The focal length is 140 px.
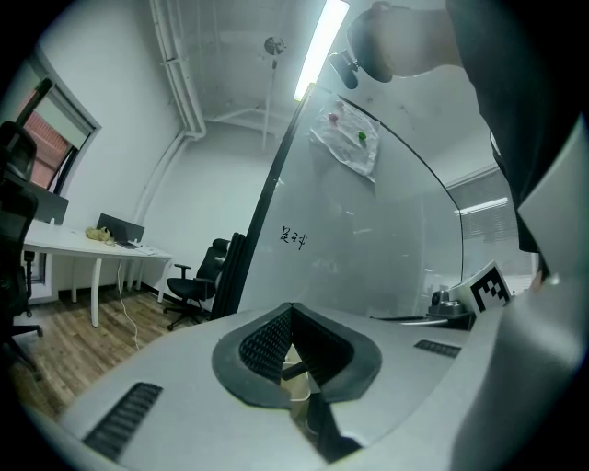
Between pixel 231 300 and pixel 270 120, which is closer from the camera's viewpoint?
pixel 231 300

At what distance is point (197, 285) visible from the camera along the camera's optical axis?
144.7 cm

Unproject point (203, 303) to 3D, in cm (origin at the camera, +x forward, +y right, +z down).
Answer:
(161.4, -123.4, 93.7)

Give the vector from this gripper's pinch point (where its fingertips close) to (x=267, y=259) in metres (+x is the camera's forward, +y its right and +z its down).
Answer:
(0.121, -0.052, -0.012)

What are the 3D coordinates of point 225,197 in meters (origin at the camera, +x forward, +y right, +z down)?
(1.976, -1.052, -0.589)

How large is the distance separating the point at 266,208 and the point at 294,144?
0.16m

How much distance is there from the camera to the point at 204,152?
6.384 ft

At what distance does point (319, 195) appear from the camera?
0.27 metres

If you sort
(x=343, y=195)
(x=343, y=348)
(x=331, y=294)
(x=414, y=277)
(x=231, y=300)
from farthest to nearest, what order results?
(x=414, y=277)
(x=343, y=195)
(x=331, y=294)
(x=231, y=300)
(x=343, y=348)

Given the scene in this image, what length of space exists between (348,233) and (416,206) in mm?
337

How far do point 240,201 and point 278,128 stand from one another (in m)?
1.57

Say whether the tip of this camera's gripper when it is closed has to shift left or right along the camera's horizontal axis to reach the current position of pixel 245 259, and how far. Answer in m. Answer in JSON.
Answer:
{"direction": "left", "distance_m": 0.087}

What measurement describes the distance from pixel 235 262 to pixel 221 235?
6.420 feet

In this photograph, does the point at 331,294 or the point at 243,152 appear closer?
the point at 331,294

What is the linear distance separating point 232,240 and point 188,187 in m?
2.38

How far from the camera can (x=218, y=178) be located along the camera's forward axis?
6.480 feet

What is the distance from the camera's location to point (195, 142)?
191.2cm

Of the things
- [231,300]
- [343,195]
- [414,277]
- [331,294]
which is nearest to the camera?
[231,300]

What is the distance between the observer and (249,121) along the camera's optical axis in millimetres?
2100

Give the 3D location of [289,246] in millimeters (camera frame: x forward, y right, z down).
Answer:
(244, -7, 21)

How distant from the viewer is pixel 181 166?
71.67 inches

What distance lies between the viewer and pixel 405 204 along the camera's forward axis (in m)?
0.36

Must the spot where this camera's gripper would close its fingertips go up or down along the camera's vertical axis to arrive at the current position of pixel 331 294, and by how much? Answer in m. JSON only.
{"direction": "down", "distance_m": 0.064}

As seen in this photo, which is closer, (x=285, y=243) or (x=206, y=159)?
(x=285, y=243)

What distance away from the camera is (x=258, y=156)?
219.4 cm

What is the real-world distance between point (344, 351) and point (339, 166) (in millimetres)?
340

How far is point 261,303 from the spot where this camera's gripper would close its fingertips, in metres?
0.14
